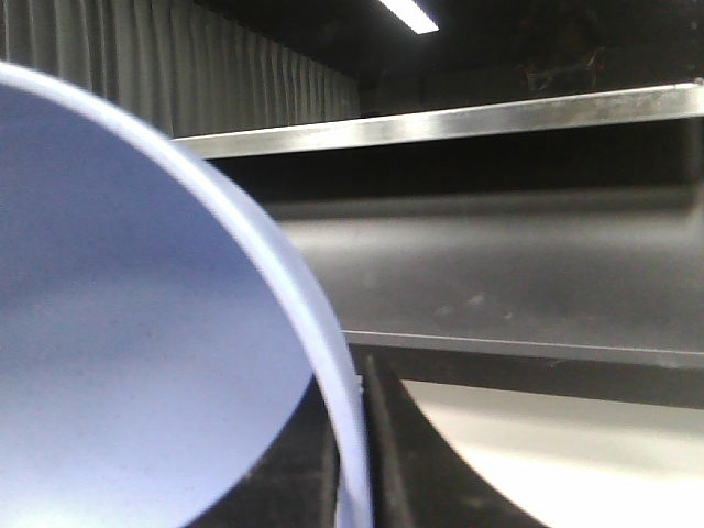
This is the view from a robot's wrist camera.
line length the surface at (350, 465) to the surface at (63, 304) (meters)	0.101
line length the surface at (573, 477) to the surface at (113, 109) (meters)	0.329
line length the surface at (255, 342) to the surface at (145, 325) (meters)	0.032
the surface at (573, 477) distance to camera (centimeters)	32.4
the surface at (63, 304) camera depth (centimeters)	14.5
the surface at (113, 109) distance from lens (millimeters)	93
